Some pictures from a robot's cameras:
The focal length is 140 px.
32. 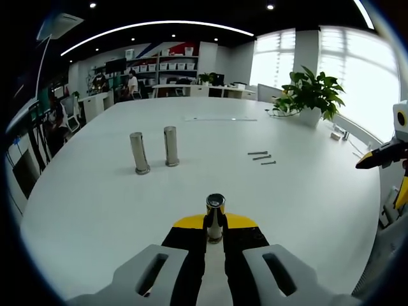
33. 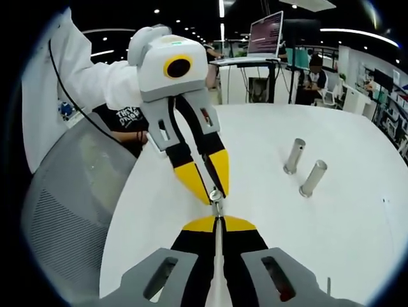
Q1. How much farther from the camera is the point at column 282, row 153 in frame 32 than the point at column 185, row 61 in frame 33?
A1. 206 mm

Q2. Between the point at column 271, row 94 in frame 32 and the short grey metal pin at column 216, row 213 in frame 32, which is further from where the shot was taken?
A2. the point at column 271, row 94 in frame 32

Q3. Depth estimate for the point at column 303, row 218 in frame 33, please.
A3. 151 mm

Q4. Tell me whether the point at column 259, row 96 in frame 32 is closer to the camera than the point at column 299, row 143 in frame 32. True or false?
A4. false

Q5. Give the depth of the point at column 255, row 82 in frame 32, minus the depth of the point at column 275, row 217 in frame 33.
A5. 3334 mm

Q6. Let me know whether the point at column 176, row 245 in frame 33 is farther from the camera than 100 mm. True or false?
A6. false

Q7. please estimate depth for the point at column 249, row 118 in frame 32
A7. 538 mm

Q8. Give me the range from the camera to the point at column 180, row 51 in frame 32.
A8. 4087 mm

